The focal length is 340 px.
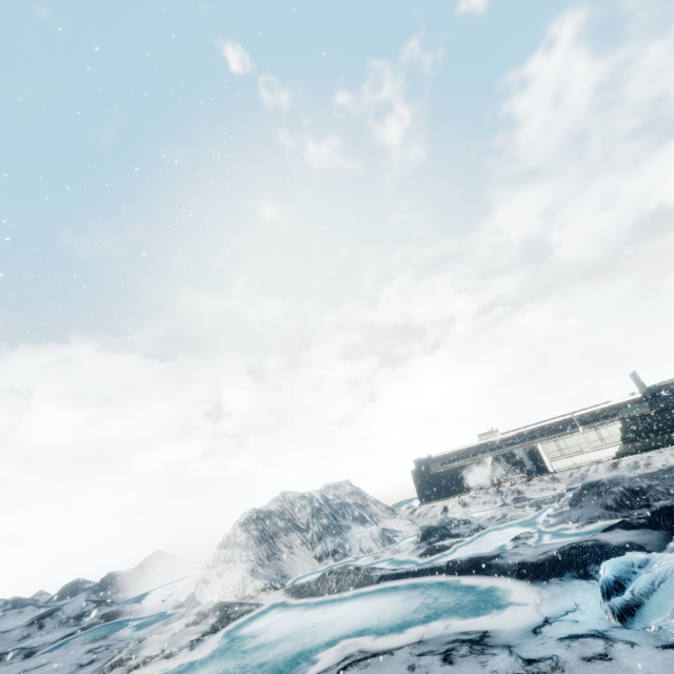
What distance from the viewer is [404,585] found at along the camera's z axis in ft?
52.1

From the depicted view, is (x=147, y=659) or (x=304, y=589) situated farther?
(x=304, y=589)

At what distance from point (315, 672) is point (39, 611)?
142ft

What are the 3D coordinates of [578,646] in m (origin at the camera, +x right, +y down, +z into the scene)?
(5.08, 6.50, 7.09)

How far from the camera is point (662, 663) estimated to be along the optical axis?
602cm

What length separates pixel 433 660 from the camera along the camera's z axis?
8164 millimetres

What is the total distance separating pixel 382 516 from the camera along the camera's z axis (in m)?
34.8

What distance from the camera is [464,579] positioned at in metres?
14.2

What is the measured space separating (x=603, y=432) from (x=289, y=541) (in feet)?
98.4

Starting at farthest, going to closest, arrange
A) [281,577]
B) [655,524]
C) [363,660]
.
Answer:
[281,577] → [655,524] → [363,660]

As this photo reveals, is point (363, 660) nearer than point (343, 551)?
Yes

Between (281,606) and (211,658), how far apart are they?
5159 mm

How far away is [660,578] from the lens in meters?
8.23

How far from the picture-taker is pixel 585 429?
106 feet

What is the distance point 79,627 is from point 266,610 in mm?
20185

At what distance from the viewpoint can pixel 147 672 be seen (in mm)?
13914

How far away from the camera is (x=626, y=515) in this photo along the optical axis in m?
16.2

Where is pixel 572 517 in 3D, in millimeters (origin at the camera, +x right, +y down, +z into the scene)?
(12703, 9747, 18188)

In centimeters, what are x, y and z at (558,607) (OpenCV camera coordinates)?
(637, 776, 968)

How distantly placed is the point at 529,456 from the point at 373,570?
23.3m

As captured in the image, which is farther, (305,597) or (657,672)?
(305,597)

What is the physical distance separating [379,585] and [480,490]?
22.7 m

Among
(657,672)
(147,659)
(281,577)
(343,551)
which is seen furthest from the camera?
(343,551)
